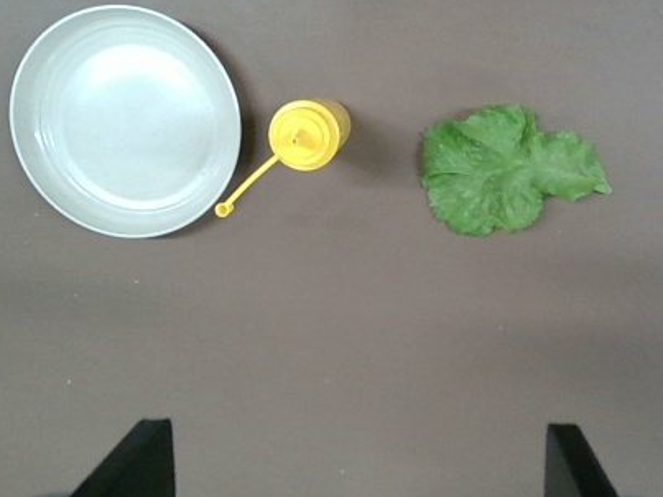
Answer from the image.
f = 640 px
### Is the leaf on the left or right of the gripper as seen in the photo? Tell me briefly.
Right, as far as I can tell.

### Report the depth value at the leaf. Tell me briefly.
Looks like 0.563 m.

